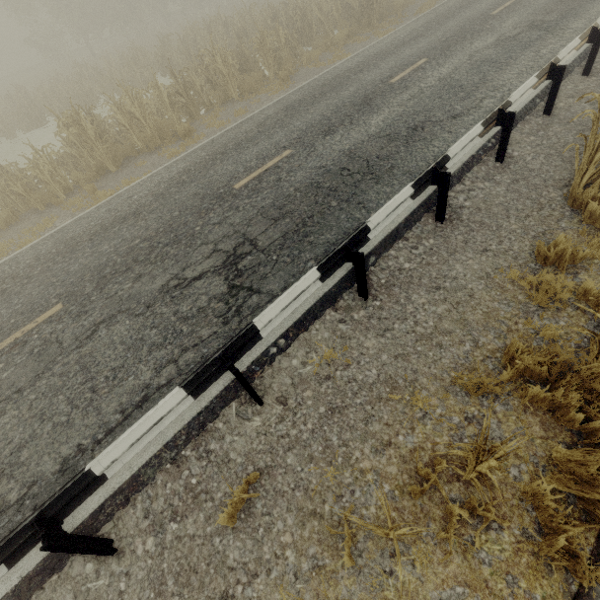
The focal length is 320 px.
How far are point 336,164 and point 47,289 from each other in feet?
20.7

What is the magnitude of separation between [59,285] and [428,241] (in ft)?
22.4

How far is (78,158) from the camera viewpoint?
35.3 feet

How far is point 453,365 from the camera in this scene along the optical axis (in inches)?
144

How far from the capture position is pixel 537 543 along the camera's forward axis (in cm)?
262

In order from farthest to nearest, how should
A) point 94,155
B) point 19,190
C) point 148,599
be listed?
point 94,155 → point 19,190 → point 148,599

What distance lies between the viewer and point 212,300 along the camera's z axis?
494 centimetres

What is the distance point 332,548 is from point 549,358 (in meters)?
2.83

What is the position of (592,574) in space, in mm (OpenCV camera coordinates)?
(2050, 1927, 2242)

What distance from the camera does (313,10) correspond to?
16.0m

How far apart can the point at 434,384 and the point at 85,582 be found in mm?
4068

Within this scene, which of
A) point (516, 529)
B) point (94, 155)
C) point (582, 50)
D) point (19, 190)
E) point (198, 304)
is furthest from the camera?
point (94, 155)

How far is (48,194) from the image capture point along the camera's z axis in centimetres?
956

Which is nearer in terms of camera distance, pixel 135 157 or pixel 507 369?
pixel 507 369

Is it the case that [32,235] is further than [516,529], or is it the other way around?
[32,235]

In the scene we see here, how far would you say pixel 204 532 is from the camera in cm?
315

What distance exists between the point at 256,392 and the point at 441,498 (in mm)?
2082

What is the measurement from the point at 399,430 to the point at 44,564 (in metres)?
3.83

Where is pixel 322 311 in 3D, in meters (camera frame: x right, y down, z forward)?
(0.31, 0.16, 4.52)

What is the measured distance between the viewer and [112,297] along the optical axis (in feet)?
18.0

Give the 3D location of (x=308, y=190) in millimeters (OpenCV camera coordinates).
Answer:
(163, -2188, 6315)

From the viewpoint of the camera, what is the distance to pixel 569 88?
705 centimetres
